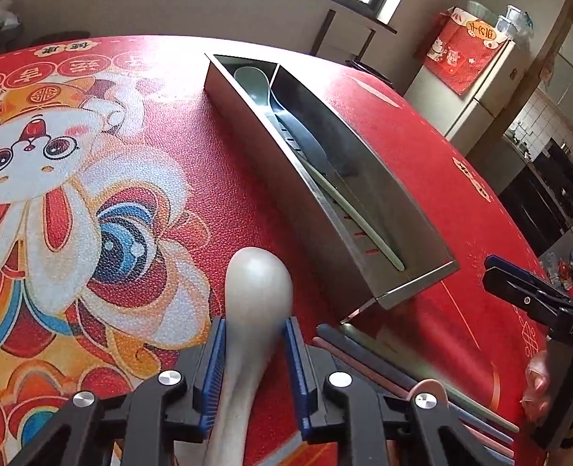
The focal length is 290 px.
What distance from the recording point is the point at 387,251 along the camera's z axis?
21.0 cm

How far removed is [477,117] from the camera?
1.455 metres

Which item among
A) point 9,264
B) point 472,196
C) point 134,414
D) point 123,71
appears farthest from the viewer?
point 472,196

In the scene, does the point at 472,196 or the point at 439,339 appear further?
the point at 472,196

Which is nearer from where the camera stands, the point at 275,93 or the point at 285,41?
the point at 275,93

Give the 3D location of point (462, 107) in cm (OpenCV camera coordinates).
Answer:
(109.4, -77.5, 141.1)

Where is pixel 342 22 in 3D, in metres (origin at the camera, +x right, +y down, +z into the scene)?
(0.332, -1.122, 1.228)

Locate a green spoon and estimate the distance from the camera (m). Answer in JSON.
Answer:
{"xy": [256, 82], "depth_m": 0.268}

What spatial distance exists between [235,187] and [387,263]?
123 millimetres

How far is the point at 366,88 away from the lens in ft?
1.772

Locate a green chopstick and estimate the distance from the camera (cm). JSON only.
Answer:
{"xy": [354, 215], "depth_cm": 21.9}

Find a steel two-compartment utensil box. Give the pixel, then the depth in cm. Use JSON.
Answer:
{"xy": [350, 239], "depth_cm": 14.0}

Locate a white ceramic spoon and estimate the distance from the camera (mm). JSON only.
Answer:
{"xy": [251, 295], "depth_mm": 129}

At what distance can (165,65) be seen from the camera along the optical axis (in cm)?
28.7

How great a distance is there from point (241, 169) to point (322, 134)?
0.324 ft

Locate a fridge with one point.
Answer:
(486,79)

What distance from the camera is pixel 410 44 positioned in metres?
1.517

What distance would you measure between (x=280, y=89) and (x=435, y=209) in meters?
0.223

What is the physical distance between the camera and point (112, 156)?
0.168 meters

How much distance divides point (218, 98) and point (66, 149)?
0.144 m

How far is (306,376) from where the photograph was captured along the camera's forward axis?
8.2 centimetres

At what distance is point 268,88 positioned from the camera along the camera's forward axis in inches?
10.55
